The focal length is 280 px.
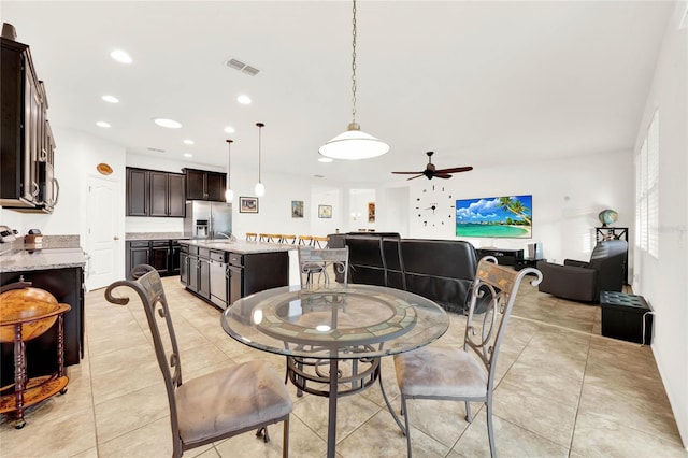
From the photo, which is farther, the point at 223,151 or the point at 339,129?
the point at 223,151

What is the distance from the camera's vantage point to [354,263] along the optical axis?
4.47 metres

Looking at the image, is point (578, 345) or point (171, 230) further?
point (171, 230)

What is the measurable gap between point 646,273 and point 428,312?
352 centimetres

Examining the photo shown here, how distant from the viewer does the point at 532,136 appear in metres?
4.82

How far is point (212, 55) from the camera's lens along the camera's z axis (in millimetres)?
2535

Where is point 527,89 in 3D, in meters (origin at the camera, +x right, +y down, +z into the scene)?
(2.06, -1.56, 3.16)

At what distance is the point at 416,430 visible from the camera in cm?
162

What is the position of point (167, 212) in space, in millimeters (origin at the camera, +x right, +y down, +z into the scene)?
(-3873, -365, 6172)

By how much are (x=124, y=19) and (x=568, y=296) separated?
607cm

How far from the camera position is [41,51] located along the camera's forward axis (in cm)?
248

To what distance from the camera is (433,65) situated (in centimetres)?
267

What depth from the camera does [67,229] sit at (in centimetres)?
448

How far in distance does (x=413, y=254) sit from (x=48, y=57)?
13.9 feet

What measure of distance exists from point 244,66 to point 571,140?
5.55 metres

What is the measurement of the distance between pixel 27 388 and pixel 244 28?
2.91 meters

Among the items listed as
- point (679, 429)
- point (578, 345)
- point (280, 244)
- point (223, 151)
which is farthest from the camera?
point (223, 151)

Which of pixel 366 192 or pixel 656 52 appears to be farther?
pixel 366 192

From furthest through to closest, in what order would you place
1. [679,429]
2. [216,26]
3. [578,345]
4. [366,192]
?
1. [366,192]
2. [578,345]
3. [216,26]
4. [679,429]

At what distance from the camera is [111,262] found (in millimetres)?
5164

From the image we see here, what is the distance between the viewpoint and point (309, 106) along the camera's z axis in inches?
144

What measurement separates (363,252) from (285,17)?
3019 millimetres

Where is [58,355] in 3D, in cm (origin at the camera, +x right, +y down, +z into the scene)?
(-207, 92, 204)
